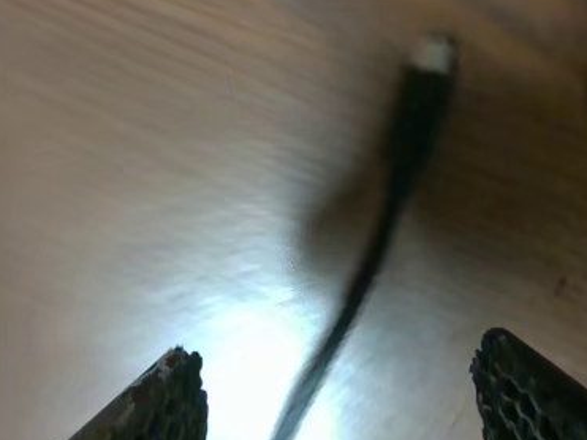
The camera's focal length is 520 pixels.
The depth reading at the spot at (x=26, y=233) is 15.3 centimeters.
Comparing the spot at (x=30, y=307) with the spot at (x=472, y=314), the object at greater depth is the spot at (x=30, y=307).
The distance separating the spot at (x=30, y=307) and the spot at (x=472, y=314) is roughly 12.6 centimeters.
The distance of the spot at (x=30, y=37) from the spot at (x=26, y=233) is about 5.6 centimeters.
